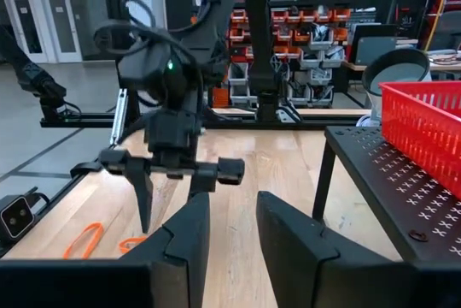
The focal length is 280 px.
Query: For the black perforated stand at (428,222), what's the left/right correction for the gripper in millimetres? Roughly is fine.
Result: right 134
Query: Which vertical adjustment, up or down in the camera picture, aims the jaws straight at the black perforated stand?
Result: down
Query: If the end effector travels 100 mm straight along where it's pointed, does it stop short of the black perforated stand? (yes/no)
Result: No.
